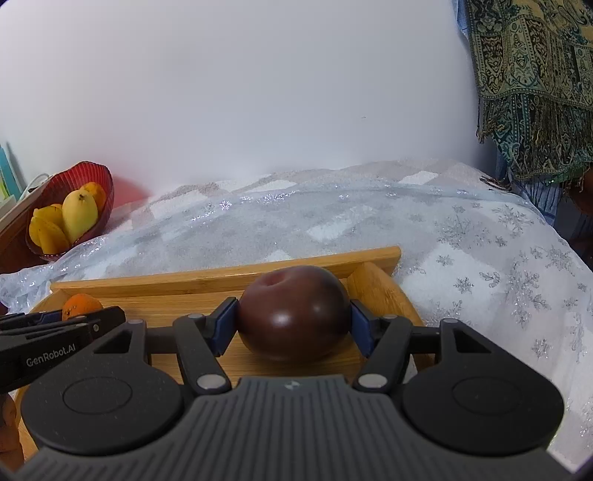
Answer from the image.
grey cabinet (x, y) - no grey cabinet in view
dark purple plum pixel - (294, 312)
silvery snowflake cloth pixel - (482, 259)
